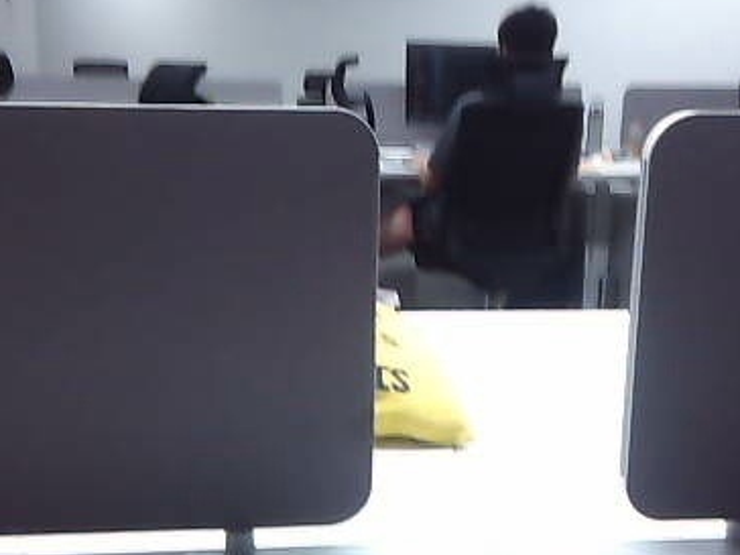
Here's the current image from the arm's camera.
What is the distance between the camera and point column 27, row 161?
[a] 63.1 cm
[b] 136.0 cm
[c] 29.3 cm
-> a
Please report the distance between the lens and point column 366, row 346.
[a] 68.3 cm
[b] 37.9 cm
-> a
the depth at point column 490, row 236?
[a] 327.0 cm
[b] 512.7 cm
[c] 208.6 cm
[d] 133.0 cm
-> a
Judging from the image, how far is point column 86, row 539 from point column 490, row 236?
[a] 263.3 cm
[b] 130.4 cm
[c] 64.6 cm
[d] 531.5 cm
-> a
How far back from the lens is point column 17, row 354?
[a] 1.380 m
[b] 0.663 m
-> b
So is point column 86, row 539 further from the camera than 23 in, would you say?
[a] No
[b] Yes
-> b
